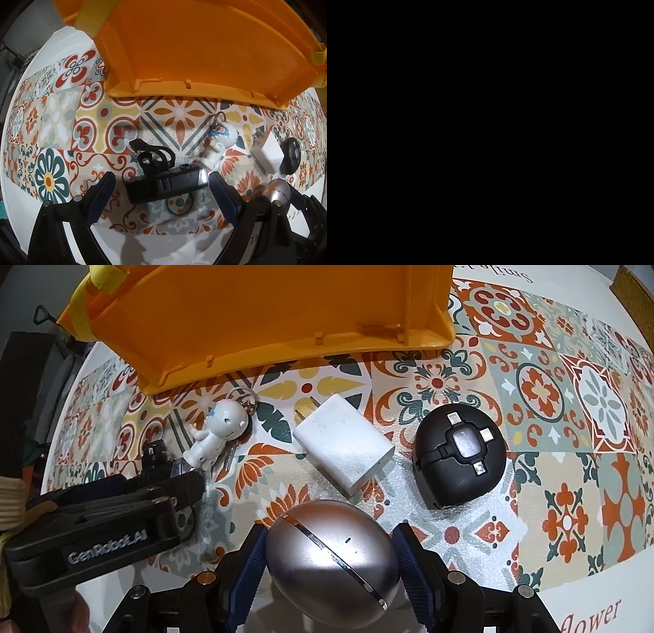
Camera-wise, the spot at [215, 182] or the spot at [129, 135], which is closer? spot at [215, 182]
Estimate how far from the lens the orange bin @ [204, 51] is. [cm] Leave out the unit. 8.0
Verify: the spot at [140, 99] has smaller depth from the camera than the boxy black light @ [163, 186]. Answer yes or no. no
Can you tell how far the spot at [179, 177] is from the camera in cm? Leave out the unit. 9.9
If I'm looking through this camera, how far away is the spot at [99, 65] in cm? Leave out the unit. 16.0
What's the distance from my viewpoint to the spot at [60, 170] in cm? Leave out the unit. 12.4
